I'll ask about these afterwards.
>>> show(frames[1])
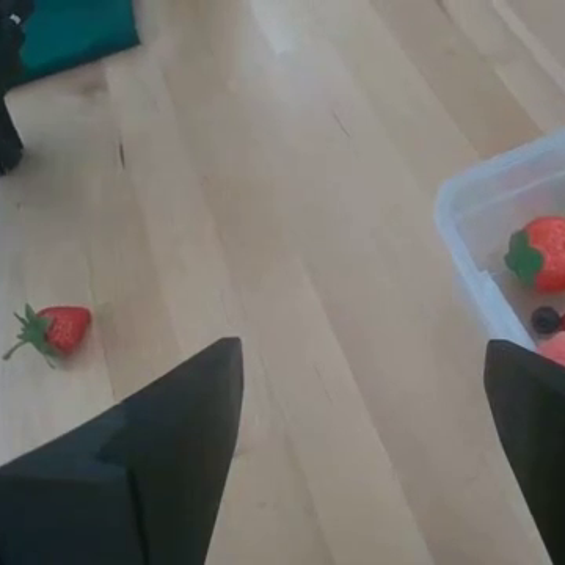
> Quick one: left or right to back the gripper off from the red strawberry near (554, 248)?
left
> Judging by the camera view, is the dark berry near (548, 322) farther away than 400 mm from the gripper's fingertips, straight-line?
no
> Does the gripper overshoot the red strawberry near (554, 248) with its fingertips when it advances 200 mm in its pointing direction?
yes
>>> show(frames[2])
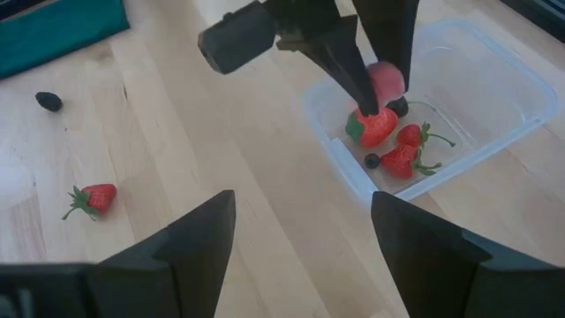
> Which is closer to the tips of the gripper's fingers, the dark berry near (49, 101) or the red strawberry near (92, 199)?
the red strawberry
